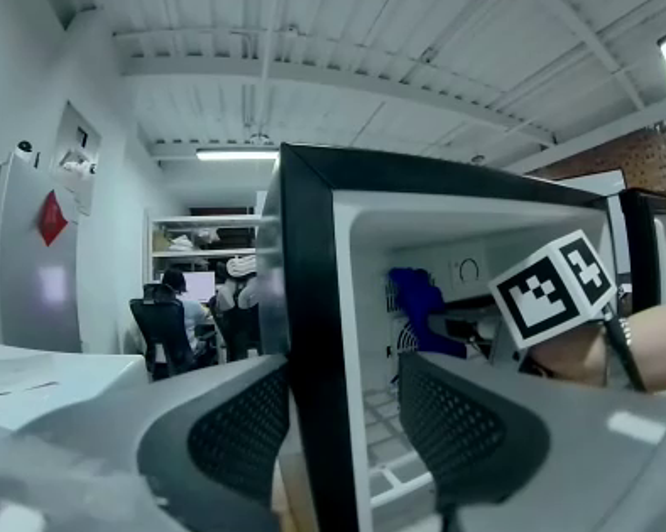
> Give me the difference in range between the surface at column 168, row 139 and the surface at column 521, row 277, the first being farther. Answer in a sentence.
The surface at column 168, row 139 sits deeper in the scene than the surface at column 521, row 277, by 2.62m.
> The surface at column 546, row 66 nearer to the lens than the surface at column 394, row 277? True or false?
False
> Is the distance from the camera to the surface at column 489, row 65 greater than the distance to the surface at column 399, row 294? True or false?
True
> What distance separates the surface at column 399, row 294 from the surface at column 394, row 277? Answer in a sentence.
The segment joining the surface at column 399, row 294 and the surface at column 394, row 277 has a length of 0.02m.
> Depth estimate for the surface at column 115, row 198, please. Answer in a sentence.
The distance from the camera to the surface at column 115, row 198 is 1.69m.
